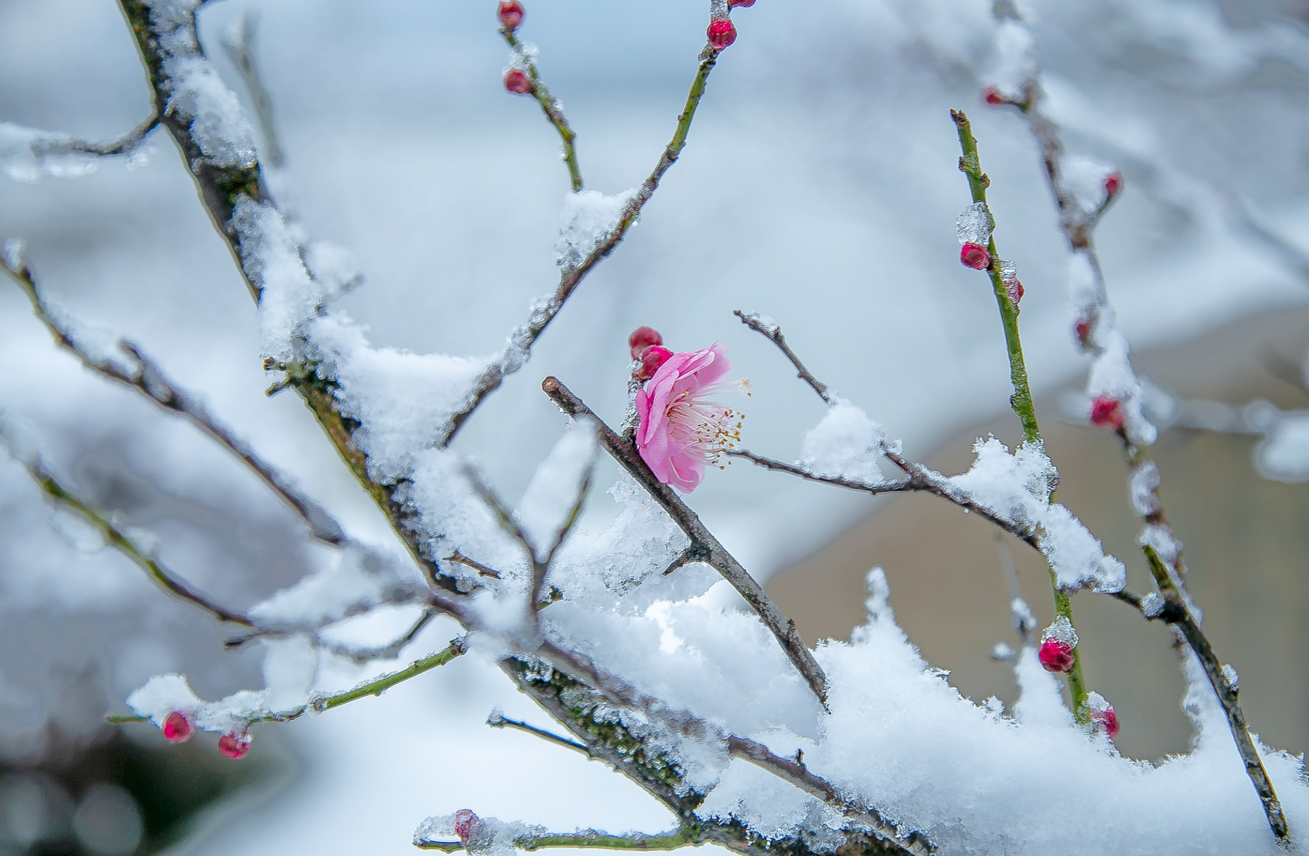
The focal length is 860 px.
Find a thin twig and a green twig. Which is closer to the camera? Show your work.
Thin twig: pixel (1138, 453), depth ≈ 12.4 cm
Green twig: pixel (1019, 366), depth ≈ 14.5 cm
Comparison: 12.4 < 14.5
Closer: thin twig
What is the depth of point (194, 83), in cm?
14.7
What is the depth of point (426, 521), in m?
0.15
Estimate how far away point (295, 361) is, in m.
0.15
